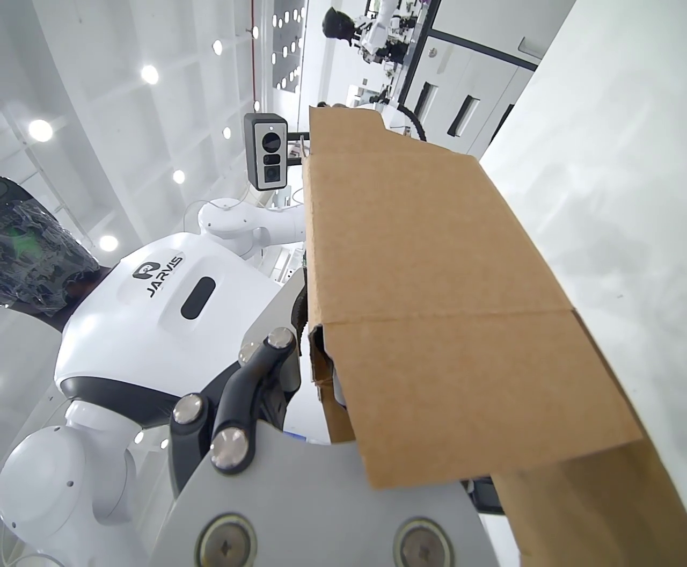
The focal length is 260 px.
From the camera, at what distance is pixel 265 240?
24.04 inches

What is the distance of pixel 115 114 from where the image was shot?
3.30 m

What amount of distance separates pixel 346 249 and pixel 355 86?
6.45 meters

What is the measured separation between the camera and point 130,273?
13.36 inches

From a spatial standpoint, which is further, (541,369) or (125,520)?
(125,520)

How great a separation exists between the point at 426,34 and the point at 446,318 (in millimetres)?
892

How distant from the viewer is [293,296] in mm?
110

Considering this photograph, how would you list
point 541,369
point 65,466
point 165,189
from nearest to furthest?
point 541,369 → point 65,466 → point 165,189

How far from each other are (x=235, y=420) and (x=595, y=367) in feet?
0.32

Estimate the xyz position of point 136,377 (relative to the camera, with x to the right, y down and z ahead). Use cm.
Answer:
(-23.2, 12.0, 29.5)

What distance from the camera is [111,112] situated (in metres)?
3.25

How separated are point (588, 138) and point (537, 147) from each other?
10.5cm

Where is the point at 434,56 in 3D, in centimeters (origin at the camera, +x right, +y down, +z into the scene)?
(28.1, -61.1, 68.1)

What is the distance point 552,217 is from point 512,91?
599mm

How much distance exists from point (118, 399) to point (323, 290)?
37.2 cm

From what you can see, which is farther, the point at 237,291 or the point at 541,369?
the point at 237,291

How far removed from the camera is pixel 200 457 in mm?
61

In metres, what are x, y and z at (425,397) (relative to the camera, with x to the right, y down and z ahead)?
(0.022, 0.030, 0.062)

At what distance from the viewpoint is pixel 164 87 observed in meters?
3.84

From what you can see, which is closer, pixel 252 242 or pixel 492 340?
pixel 492 340

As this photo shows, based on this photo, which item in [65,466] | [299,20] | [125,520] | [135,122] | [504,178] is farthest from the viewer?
[299,20]

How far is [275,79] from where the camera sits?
5.73m

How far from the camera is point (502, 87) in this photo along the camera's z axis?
27.47 inches
